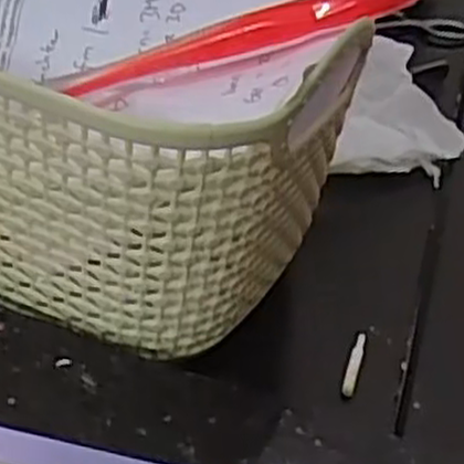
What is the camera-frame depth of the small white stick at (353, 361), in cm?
25.0
